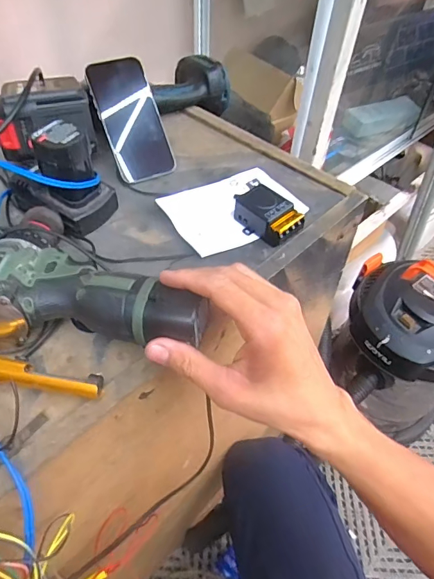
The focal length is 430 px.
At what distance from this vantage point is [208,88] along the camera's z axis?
24.57 inches

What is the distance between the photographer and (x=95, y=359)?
1.187 feet

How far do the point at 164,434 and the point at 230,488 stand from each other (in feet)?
0.817

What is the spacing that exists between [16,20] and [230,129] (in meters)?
0.360

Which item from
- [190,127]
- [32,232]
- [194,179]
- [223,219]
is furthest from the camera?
[190,127]

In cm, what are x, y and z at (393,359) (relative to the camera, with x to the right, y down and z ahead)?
(30.4, 12.1, 73.8)

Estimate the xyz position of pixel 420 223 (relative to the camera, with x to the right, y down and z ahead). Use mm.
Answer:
(532, -172, 1126)

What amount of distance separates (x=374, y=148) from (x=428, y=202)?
0.193m

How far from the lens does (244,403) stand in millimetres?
308

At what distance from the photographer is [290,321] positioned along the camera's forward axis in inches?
11.95

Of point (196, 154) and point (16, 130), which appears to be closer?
point (16, 130)

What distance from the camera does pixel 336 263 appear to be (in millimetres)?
564

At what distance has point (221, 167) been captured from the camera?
0.554 metres

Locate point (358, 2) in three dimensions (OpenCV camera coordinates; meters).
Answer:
(0.143, -0.290, 0.436)

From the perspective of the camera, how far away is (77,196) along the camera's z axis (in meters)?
0.449

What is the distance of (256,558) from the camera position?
54.6 centimetres

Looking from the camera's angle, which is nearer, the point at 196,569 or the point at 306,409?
the point at 306,409

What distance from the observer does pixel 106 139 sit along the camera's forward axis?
0.515 m

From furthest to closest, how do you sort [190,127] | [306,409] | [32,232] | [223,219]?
[190,127], [223,219], [32,232], [306,409]

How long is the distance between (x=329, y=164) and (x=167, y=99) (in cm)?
65.3

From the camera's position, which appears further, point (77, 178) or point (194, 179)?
point (194, 179)

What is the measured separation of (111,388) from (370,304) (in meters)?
0.563

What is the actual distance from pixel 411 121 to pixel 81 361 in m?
1.043
